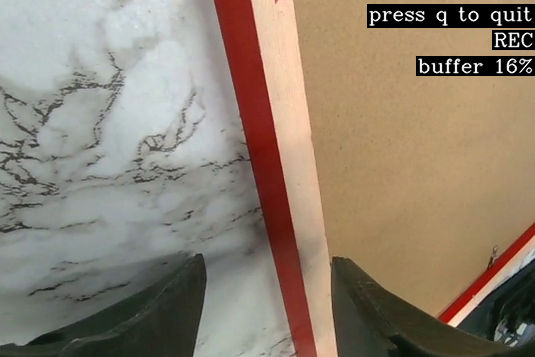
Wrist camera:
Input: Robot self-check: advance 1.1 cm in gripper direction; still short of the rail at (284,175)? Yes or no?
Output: Yes
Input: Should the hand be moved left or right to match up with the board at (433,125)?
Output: right
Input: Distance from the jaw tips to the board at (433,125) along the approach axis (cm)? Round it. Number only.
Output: 9
